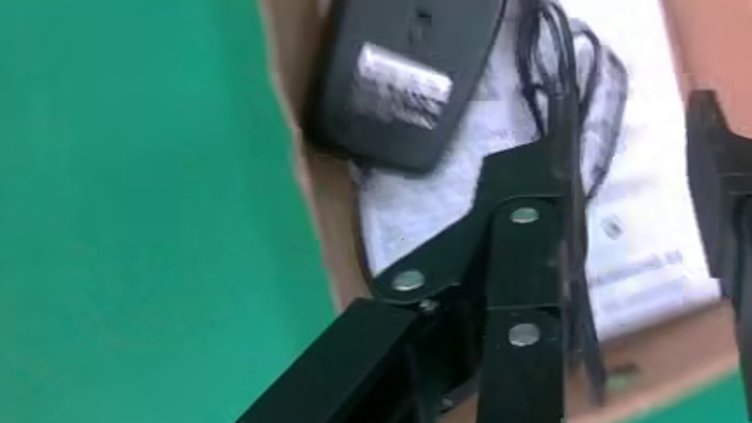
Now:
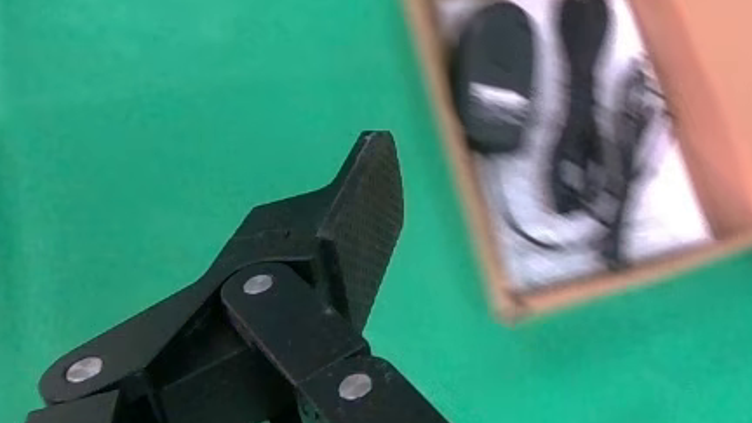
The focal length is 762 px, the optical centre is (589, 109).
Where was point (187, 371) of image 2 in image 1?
on the gripper
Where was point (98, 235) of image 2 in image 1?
out of view
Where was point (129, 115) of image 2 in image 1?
out of view
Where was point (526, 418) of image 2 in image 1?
out of view
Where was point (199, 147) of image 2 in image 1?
out of view
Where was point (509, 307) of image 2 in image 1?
out of view
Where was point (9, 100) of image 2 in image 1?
out of view
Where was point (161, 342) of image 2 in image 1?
on the gripper
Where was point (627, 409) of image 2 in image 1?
out of view
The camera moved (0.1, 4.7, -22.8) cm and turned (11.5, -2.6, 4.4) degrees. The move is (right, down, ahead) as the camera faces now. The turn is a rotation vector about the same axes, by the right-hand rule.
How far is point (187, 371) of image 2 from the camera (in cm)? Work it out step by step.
Same point in image 1: it moves with the camera, so can't triangulate
Estimated depth ~ 9.2 cm
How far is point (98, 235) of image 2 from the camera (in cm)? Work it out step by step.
Same point in image 1: out of view, so can't triangulate
Estimated depth ~ 40.1 cm
